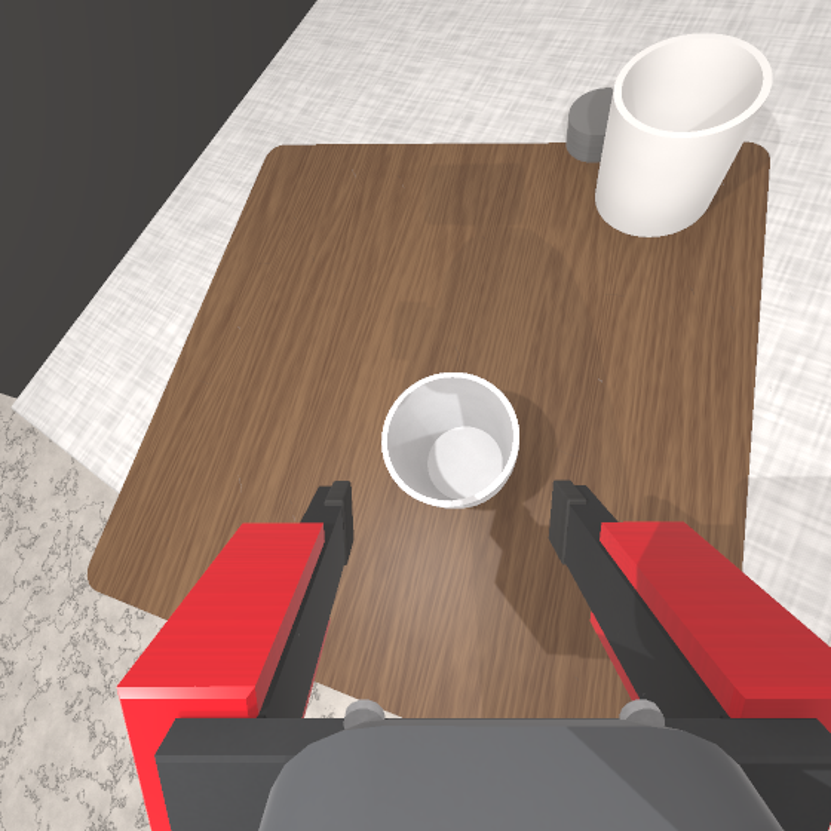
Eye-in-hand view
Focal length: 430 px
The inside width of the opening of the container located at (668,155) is 73 millimeters.
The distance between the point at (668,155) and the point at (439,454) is 228 millimeters.
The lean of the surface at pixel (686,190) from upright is 1°.
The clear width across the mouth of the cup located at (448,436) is 68 millimeters.
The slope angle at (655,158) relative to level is 90°.
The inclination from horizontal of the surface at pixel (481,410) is 82°.
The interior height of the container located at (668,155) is 79 millimeters.
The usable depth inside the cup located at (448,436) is 68 millimeters.
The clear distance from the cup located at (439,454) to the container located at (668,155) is 172 millimeters.
